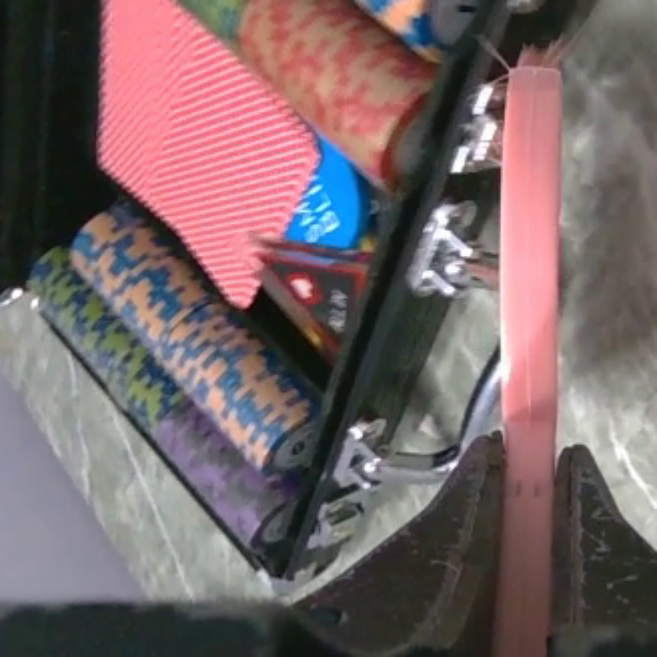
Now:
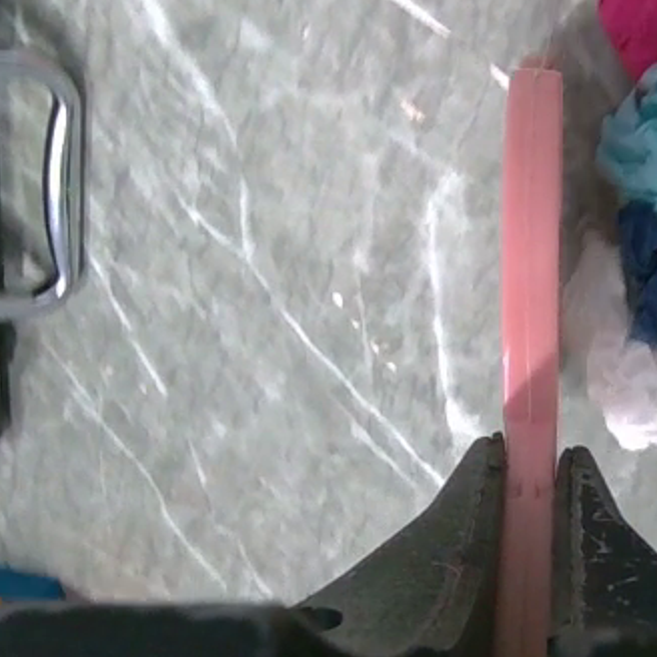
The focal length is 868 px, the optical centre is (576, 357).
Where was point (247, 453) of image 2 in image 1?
out of view
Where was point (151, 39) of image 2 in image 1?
[647, 286]
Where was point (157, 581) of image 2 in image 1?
out of view
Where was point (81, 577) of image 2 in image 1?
out of view
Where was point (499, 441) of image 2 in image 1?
on the gripper
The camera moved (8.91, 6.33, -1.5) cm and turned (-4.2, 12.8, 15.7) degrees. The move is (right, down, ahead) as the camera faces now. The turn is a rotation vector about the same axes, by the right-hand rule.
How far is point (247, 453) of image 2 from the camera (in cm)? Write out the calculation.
In image 1: out of view, so can't triangulate
Depth ≈ 35.0 cm
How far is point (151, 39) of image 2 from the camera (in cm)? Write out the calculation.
In image 1: (647, 286)
Lens distortion: small
With the camera's turn undone = (647, 286) rotated by (4.2, -12.8, -15.7) degrees = (423, 231)
Disparity in x = 423 - 151 = 272 px
Pixels from centre = 423 - 576 = -153 px
Depth = (focal length · move right - pixels from centre · move ahead) / disparity = (868 · 8.91 - (-153) · (-1.5)) / 272 = (7733.88 - 229.5) / 272 = 7504.38 / 272 = 27.6 cm
